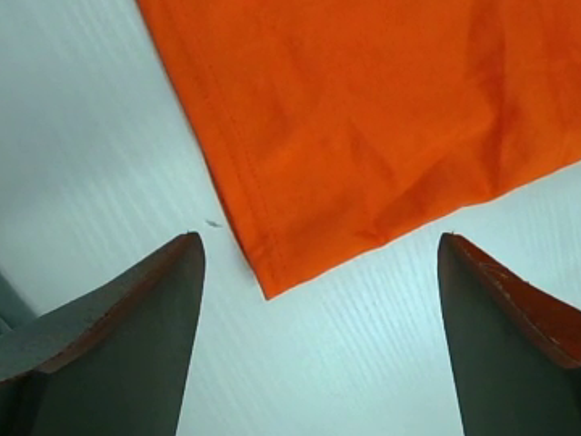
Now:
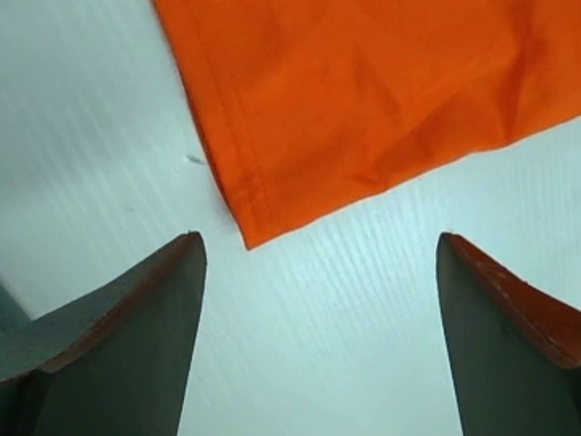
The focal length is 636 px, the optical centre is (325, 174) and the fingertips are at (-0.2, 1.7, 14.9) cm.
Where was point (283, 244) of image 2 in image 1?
[296, 296]
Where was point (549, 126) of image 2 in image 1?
[531, 180]
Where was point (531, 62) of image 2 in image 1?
[508, 125]
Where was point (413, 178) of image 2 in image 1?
[411, 231]
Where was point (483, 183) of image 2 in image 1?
[478, 230]
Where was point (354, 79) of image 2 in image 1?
[350, 150]
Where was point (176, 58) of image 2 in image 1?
[199, 141]
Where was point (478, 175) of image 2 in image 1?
[471, 224]
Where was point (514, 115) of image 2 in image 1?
[497, 172]
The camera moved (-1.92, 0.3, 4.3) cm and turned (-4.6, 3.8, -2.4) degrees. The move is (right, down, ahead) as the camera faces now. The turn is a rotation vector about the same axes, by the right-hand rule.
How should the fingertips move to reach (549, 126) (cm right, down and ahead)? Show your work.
Same point in image 1: (531, 180)
Lens distortion: small
Without the rotation = (531, 180) rotated by (4.6, -3.8, 2.4) degrees = (486, 137)
Shift in x = 486 - 549 = -63 px
Pixels from centre = 486 - 325 = 161 px
Depth = (focal length · move right - pixels from centre · move ahead) / shift = (636 · (-1.92) - 161 · 4.3) / (-63) = (-1221.12 - 692.3) / (-63) = -1913.42 / (-63) = 30.4 cm
Right of the camera = (x - centre x) · depth / focal length = (549 - 325) · 30.4 / 636 = 10.7 cm
Down from the camera = (y - centre y) · depth / focal length = (126 - 174) · 30.4 / 636 = -2.3 cm
From the fingertips = (right, down, depth) - fingertips = (10.7, -2.3, 30.4) - (-0.2, 1.7, 14.9) = (10.9, -4.0, 15.5) cm
Between the fingers? no
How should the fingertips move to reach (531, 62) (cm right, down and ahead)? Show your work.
Same point in image 1: (508, 125)
Lens distortion: small
Without the rotation = (508, 125) rotated by (4.6, -3.8, 2.4) degrees = (467, 81)
Shift in x = 467 - 531 = -64 px
Pixels from centre = 467 - 325 = 142 px
Depth = (focal length · move right - pixels from centre · move ahead) / shift = (636 · (-1.92) - 142 · 4.3) / (-64) = (-1221.12 - 610.6) / (-64) = -1831.72 / (-64) = 28.6 cm
Right of the camera ≈ 9.4 cm
Down from the camera ≈ -5.1 cm
From the fingertips = (right, down, depth) - fingertips = (9.4, -5.1, 28.6) - (-0.2, 1.7, 14.9) = (9.6, -6.8, 13.7) cm
Between the fingers? no
